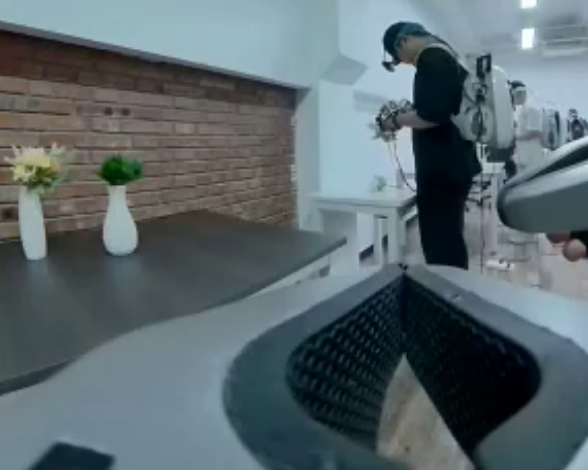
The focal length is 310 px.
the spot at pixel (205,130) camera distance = 154 centimeters
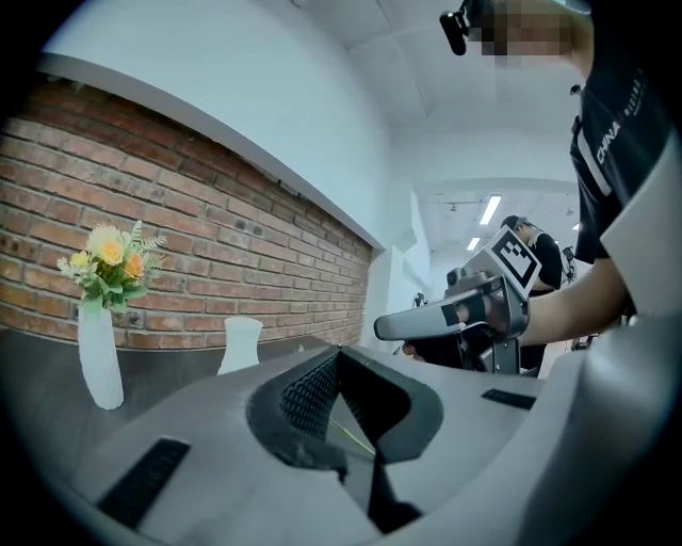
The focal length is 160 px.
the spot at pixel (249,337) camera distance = 22 centimeters
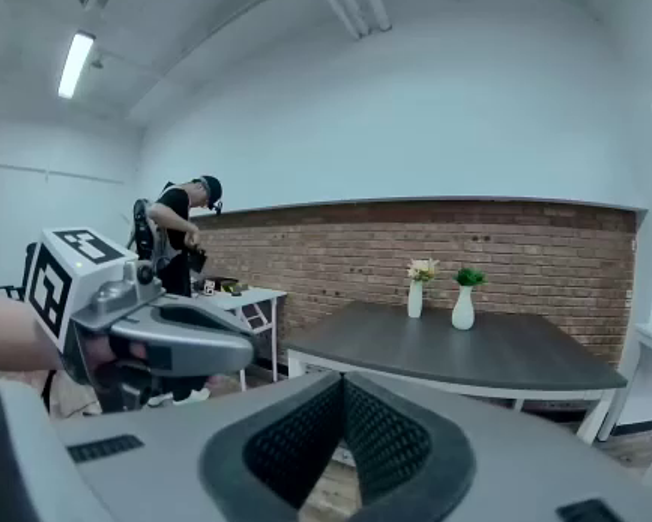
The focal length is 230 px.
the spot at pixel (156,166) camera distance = 272 centimeters
